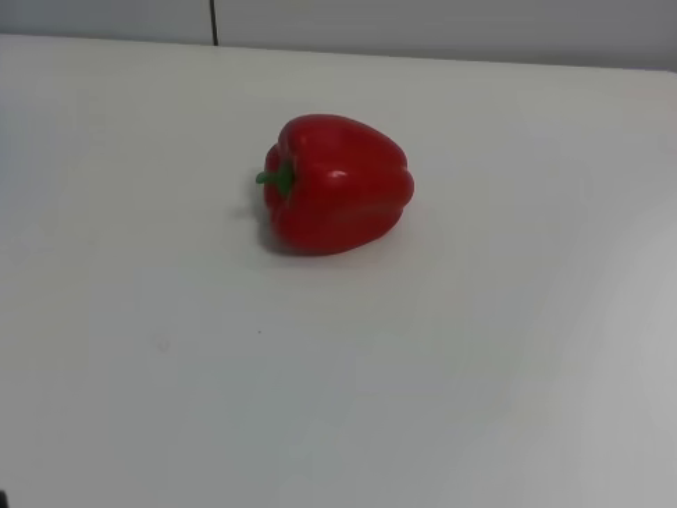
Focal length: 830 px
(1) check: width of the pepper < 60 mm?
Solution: No
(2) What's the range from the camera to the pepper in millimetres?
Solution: Close to 488 mm.
